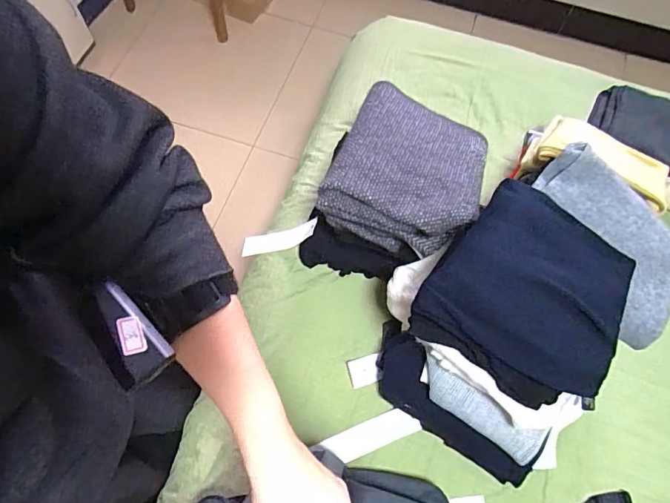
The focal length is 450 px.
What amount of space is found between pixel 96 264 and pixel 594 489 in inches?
31.92

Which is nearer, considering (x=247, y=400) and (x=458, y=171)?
(x=247, y=400)

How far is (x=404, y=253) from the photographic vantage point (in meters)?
0.76

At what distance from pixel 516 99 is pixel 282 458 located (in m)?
0.97

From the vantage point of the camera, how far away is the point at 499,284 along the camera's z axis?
21.72 inches

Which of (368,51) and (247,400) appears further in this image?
(368,51)

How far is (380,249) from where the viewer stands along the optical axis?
30.23 inches

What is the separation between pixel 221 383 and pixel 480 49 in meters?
1.02

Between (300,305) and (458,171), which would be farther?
(300,305)

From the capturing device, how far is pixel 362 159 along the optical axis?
706 millimetres

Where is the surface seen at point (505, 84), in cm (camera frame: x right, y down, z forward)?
(39.0, -38.2, 102.5)

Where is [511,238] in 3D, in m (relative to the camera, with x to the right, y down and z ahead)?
(0.226, -0.017, 0.577)

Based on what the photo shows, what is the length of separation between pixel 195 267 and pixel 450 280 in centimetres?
35.0

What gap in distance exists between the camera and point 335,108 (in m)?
1.01

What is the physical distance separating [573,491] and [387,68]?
0.90 meters

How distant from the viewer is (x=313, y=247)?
2.650 feet

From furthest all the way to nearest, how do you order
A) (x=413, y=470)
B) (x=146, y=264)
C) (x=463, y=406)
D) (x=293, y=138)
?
(x=293, y=138), (x=413, y=470), (x=463, y=406), (x=146, y=264)

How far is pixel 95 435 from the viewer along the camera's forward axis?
1.350 ft

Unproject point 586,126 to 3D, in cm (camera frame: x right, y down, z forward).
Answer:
(46.6, -23.1, 83.2)

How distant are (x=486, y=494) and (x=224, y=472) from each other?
42.3cm

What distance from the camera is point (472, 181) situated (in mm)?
727

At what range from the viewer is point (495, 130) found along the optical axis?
977 millimetres

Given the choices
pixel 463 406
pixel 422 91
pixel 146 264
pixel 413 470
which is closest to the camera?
pixel 146 264
